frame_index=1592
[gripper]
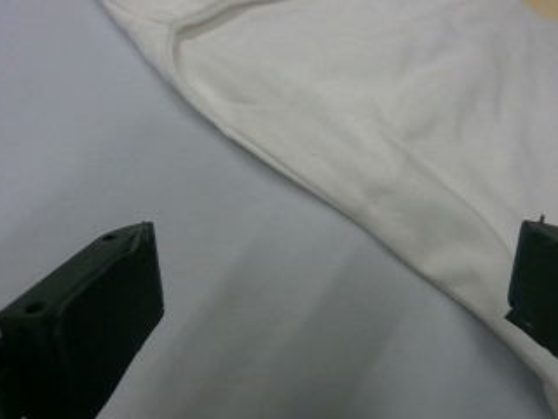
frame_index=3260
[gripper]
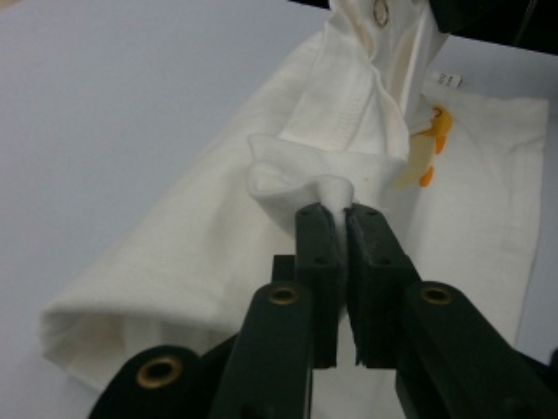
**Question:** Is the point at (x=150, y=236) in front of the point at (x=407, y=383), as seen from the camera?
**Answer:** no

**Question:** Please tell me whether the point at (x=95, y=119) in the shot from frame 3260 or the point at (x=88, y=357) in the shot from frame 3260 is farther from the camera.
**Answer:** the point at (x=95, y=119) in the shot from frame 3260

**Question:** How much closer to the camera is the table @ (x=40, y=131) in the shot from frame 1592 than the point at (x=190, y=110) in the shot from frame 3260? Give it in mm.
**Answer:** 124 millimeters

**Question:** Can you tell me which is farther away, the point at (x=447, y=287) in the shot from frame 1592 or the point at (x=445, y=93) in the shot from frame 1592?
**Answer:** the point at (x=445, y=93) in the shot from frame 1592

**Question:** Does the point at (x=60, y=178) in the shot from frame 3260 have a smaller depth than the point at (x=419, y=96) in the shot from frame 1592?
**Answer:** no

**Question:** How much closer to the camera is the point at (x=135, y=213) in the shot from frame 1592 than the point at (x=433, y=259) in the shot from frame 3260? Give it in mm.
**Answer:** 53 millimeters

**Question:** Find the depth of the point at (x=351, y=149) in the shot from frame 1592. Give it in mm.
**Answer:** 144 millimeters

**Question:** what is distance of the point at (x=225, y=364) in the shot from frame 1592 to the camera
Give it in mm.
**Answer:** 120 millimeters

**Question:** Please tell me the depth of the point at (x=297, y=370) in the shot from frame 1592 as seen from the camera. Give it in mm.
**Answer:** 120 millimeters

